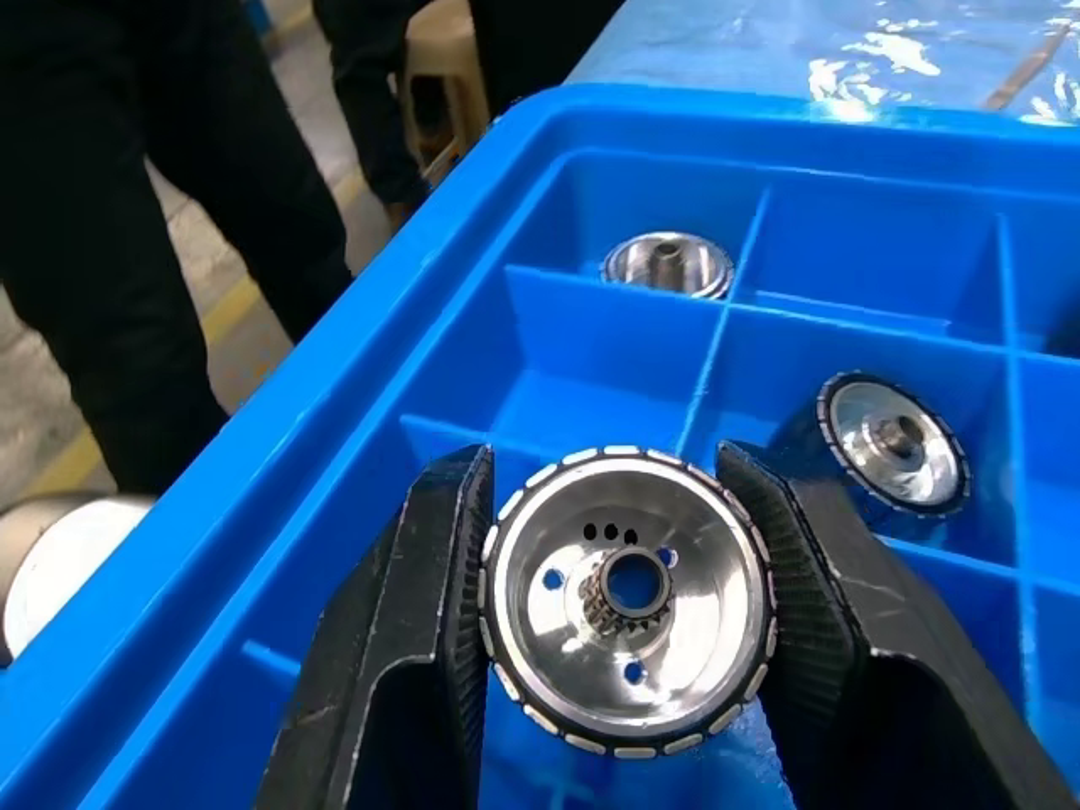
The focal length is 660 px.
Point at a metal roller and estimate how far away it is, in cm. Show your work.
Position in the image: (628, 625)
Opposite edges: (628, 448), (628, 756)
Size in pixels = 756 - 448 = 308 px
Actual size ≈ 3.6 cm
Distance = focal length * actual size / size in pixels = 660 * 3.6 / 308 = 7.7 cm
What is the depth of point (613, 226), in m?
0.20
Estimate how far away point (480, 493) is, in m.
0.09
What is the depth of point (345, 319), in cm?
13.6
